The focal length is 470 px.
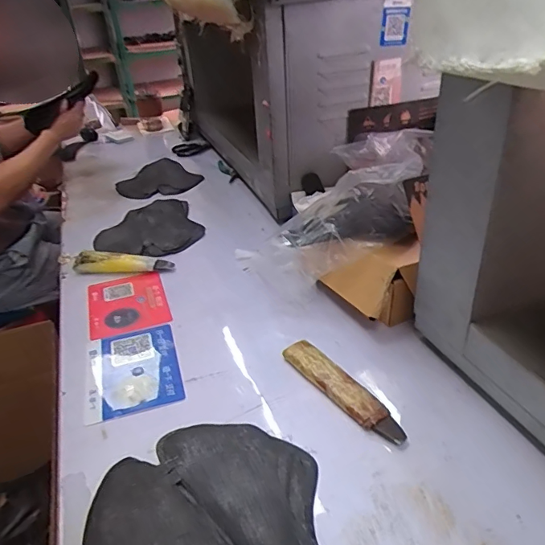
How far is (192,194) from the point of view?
1156 millimetres

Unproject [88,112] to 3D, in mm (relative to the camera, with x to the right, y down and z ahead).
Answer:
(-648, -566, 1646)

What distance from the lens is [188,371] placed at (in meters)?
0.610

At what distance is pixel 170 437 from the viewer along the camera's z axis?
0.517 metres

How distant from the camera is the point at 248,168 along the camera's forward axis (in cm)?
108.0

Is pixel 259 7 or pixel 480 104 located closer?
pixel 480 104

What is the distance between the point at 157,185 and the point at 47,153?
14.36 inches

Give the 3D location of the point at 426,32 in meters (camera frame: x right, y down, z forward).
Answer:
(0.132, -0.206, 0.400)

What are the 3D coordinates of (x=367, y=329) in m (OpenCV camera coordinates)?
(0.138, 0.083, 0.675)

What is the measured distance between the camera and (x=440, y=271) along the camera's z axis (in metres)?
0.548

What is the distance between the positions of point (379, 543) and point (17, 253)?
3.968ft

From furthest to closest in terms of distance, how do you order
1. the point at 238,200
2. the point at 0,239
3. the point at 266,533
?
1. the point at 0,239
2. the point at 238,200
3. the point at 266,533

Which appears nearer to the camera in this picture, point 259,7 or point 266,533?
point 266,533

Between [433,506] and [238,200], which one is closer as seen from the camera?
[433,506]

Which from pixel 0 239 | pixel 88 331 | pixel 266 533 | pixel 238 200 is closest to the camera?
pixel 266 533

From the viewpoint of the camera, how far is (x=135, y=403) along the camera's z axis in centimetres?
57.3

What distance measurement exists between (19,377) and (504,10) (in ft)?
4.296

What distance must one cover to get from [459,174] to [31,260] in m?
1.200

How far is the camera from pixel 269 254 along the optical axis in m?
0.833

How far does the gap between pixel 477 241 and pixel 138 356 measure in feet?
1.479

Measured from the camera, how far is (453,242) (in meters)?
0.521

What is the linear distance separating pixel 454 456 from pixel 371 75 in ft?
2.148

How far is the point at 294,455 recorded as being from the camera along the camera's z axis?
49.2 centimetres
